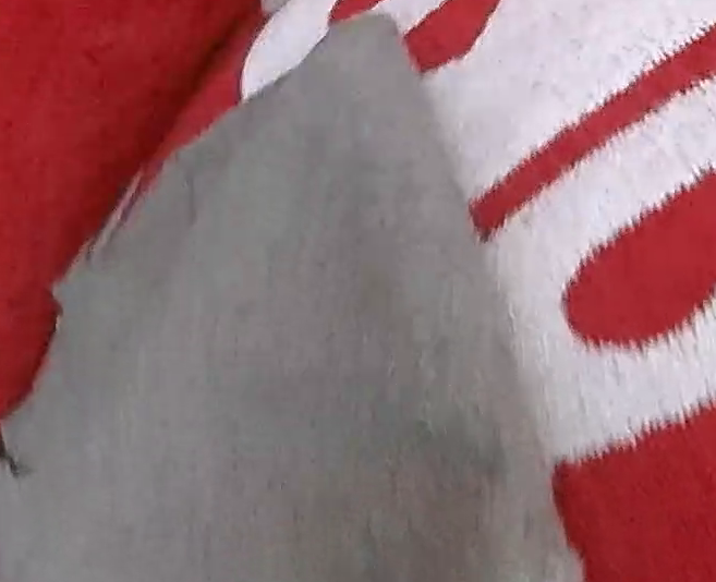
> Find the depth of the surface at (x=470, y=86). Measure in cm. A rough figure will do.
16 centimeters.
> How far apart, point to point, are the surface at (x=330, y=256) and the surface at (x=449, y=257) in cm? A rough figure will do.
3 centimeters.
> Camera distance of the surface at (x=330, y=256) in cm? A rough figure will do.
15 centimeters.
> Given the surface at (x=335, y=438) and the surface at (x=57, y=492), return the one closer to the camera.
The surface at (x=335, y=438).
